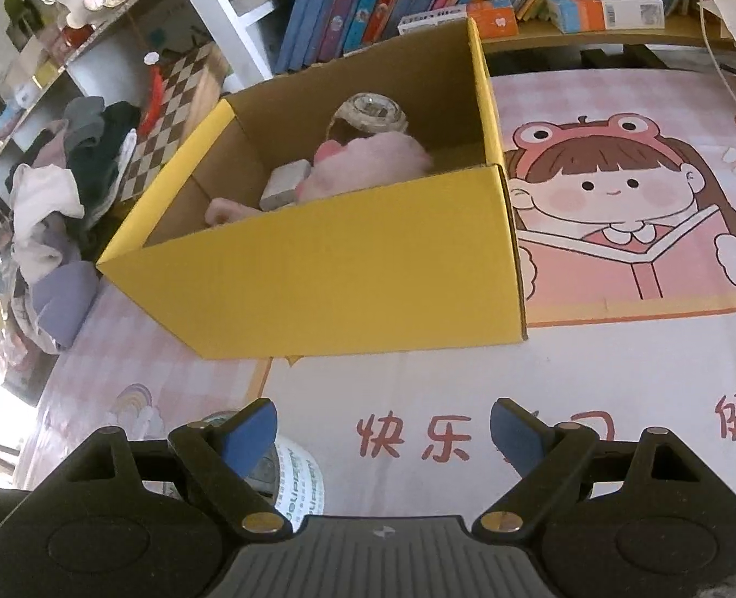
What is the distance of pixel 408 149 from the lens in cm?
27.8

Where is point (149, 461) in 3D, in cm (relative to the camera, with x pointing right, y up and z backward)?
(-4.8, -3.5, -7.5)

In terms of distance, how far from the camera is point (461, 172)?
131 millimetres

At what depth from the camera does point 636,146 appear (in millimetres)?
270

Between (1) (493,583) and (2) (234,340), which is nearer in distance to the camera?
(1) (493,583)

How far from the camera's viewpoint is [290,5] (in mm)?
513

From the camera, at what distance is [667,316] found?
0.185m

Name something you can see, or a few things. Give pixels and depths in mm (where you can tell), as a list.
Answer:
- small grey block (285, 185)
- chessboard (172, 104): 500 mm
- pink plush (368, 162): 252 mm
- tape (297, 484)

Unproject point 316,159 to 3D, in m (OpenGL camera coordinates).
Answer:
(-0.034, 0.090, -0.250)

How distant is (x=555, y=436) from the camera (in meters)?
0.092

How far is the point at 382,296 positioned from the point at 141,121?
0.584 m

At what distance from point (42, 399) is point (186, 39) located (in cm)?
78.4

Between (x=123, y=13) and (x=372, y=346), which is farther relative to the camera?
(x=123, y=13)

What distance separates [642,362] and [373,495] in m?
0.159

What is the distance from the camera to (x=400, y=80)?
301 mm

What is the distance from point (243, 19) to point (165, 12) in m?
0.456

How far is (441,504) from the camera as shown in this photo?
178 millimetres

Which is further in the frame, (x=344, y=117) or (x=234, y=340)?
(x=344, y=117)
